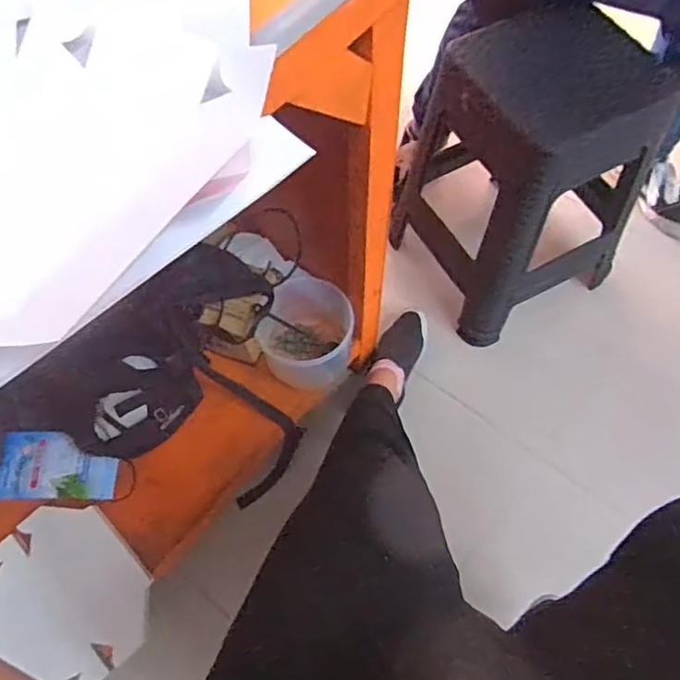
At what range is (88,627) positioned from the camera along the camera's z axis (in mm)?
911

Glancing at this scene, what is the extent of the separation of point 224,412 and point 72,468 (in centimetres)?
27.3

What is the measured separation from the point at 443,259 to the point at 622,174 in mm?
374

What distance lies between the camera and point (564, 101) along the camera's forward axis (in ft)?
3.866

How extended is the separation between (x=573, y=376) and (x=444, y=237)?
1.242ft

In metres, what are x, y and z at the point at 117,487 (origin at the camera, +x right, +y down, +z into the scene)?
(-0.384, 0.256, 1.018)

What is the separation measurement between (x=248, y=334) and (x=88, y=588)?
1.570 feet

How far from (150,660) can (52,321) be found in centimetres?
77.8

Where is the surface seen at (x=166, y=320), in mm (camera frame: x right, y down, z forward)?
(-314, -34, 1076)

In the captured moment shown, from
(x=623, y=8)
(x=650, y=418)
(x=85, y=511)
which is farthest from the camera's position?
(x=650, y=418)

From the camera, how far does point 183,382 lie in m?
1.080

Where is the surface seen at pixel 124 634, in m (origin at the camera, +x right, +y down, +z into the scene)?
(-0.331, 0.452, 0.903)

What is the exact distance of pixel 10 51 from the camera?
0.459 meters

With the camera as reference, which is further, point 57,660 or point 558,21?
point 558,21

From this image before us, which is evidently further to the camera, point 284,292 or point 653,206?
point 653,206

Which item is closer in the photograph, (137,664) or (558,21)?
(137,664)

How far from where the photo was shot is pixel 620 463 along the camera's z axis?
1.224 metres

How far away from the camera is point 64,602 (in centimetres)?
92.5

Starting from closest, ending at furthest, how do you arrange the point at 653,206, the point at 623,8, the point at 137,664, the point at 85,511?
the point at 137,664, the point at 85,511, the point at 623,8, the point at 653,206

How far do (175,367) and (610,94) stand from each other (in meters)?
0.936

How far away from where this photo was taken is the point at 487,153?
1.073m

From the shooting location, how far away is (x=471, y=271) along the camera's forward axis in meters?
1.240

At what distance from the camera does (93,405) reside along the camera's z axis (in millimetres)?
1018
